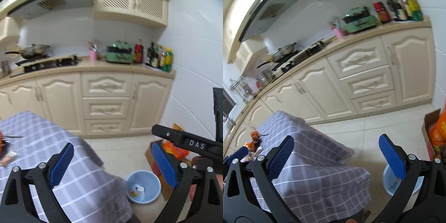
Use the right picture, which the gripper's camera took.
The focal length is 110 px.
### what is distance of the trash at (253, 142) to the camera
Tell me briefly.
Its depth is about 35.7 centimeters.

### Which sits closer to the camera, the spot at pixel (402, 87) or the spot at pixel (353, 124), in this frame? Tell me briefly.
The spot at pixel (402, 87) sits closer.

### From the camera, how far is the spot at pixel (376, 48)? Tell me briefly.
I'd say 56.3 centimeters.

### 200 centimeters — is the spot at pixel (260, 73) closer than that to the camera? Return a boolean.
True

### How far away from the viewer does the spot at pixel (340, 130) sit? Tell me briefly.
Its depth is about 118.7 centimeters.

### Could you estimate how far the spot at pixel (393, 135) is from the camera? Tell me briefly.
It's roughly 82.6 centimeters from the lens.

